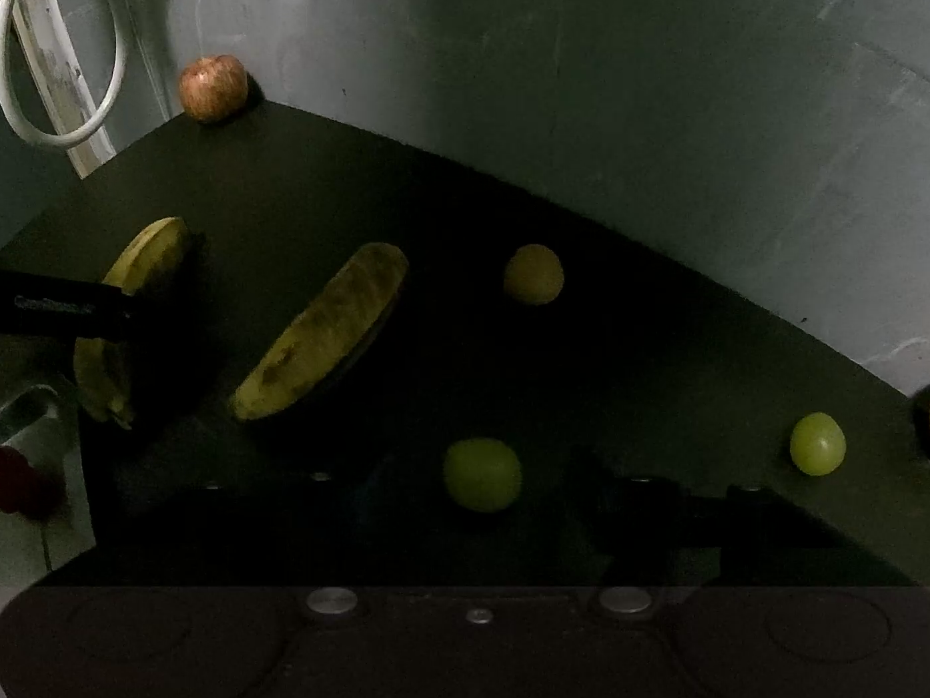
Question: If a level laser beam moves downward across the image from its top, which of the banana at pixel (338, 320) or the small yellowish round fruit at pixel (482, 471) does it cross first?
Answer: the banana

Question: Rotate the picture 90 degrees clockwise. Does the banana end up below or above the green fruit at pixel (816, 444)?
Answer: above

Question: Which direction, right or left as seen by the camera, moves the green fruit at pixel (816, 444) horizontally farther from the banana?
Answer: right

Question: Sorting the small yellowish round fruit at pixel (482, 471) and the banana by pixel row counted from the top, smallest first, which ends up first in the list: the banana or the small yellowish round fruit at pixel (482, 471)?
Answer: the banana

